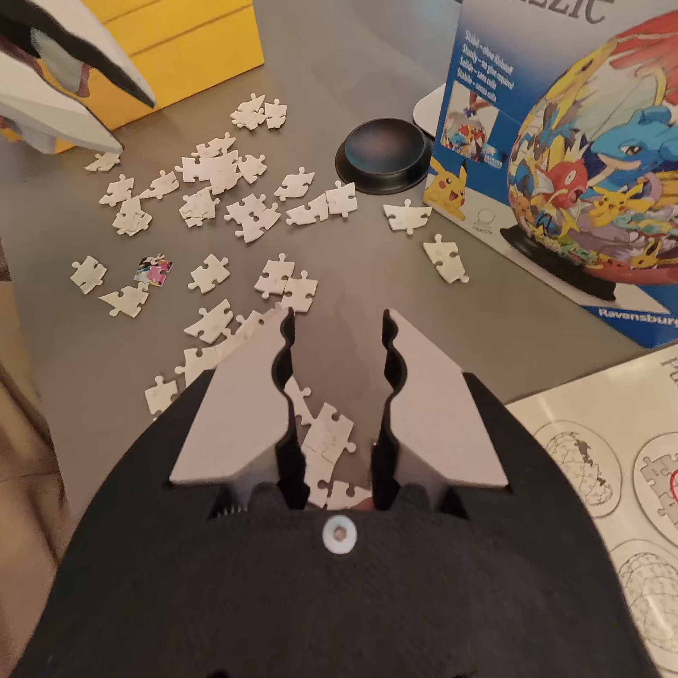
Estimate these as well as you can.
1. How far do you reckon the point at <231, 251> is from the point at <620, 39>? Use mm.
250 mm
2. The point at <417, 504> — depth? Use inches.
2.2 in
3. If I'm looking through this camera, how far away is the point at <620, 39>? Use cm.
10.8 cm
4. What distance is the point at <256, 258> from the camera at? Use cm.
24.6 cm
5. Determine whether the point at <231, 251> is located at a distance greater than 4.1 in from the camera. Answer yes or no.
yes
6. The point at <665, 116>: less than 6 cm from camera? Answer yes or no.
no
